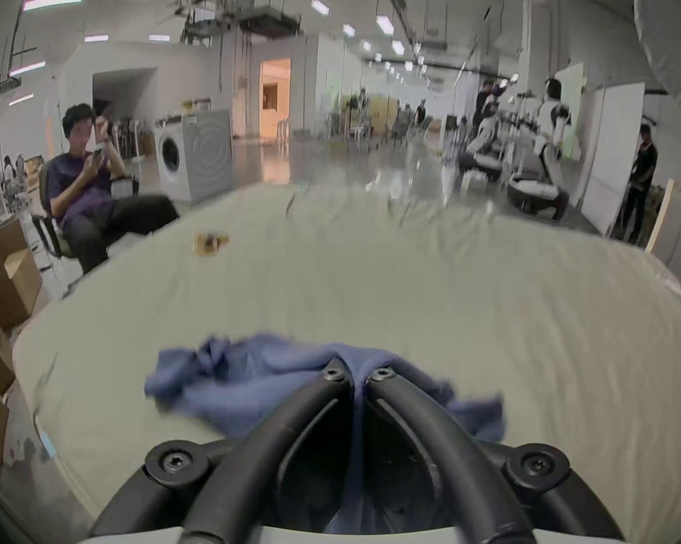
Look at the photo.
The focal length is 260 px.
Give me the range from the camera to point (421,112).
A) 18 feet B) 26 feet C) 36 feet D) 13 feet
A) 18 feet
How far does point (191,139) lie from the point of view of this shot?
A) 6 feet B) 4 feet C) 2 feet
A) 6 feet
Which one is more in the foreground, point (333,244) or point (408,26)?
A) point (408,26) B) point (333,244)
B) point (333,244)
